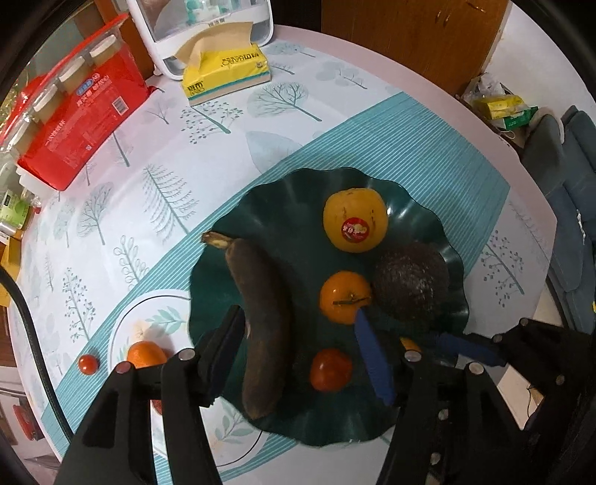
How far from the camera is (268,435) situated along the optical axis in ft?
0.49

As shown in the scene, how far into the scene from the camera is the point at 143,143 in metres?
0.27

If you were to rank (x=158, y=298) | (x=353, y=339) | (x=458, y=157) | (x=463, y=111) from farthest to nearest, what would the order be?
(x=463, y=111)
(x=458, y=157)
(x=158, y=298)
(x=353, y=339)

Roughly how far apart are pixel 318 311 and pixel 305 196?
100mm

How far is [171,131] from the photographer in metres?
0.28

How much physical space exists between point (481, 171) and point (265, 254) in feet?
1.00

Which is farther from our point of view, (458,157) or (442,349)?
(458,157)

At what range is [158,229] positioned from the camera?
0.724 ft

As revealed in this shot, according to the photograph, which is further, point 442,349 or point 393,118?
point 393,118

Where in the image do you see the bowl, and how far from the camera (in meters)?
[290, 209], 0.202 meters

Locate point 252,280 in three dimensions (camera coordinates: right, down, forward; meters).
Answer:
(-0.034, 0.027, 0.164)

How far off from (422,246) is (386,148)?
15.0 centimetres

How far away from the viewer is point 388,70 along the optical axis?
1.015 feet

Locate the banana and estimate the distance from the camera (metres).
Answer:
[260,328], 0.151 metres

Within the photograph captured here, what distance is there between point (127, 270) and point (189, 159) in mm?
152

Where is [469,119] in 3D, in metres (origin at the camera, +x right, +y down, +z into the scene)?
(0.290, -0.213, 0.266)

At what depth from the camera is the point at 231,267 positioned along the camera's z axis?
17.1 centimetres

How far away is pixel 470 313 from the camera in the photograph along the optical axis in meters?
0.17

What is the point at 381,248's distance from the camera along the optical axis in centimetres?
18.9
